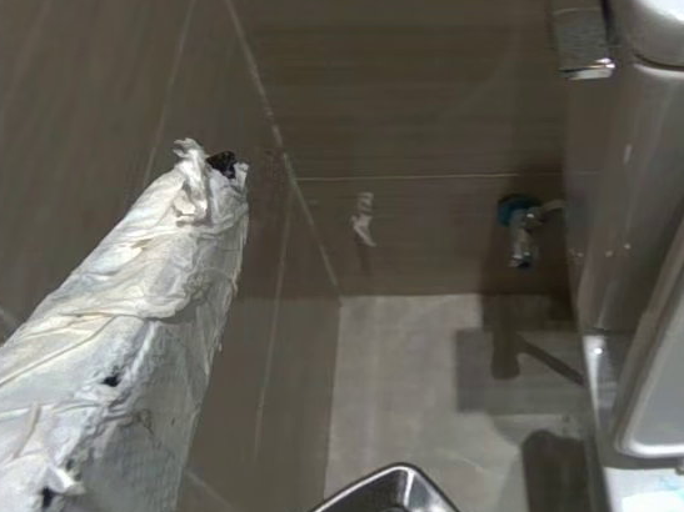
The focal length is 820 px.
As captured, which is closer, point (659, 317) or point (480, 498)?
point (659, 317)

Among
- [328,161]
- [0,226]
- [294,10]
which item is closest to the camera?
[0,226]

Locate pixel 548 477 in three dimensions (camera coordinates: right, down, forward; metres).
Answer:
(0.253, 0.272, 0.976)

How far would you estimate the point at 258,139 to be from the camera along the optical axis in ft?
2.581

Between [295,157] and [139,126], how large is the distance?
37.6 cm

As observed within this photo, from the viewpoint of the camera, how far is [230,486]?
0.679 m

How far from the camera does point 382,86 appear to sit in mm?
780

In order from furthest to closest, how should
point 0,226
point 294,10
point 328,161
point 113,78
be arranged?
point 328,161, point 294,10, point 113,78, point 0,226

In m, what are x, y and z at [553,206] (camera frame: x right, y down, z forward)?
(0.233, -0.054, 0.870)

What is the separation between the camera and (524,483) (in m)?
0.980

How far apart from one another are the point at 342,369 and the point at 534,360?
0.856ft

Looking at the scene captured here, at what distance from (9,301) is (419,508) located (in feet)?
1.466

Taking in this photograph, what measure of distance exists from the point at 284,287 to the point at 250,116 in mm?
199

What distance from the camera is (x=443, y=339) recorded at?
1.107 m

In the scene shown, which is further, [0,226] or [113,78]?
[113,78]

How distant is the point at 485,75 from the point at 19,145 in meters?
0.474

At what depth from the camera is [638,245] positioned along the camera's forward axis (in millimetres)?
438

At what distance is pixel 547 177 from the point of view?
0.879 m

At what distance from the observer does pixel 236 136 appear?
71.4 centimetres

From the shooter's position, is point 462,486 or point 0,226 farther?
point 462,486

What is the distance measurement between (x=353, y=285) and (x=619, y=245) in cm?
69.8

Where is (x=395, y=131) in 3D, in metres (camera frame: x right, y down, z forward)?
(0.057, -0.129, 0.840)

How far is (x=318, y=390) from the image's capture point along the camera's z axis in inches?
39.62
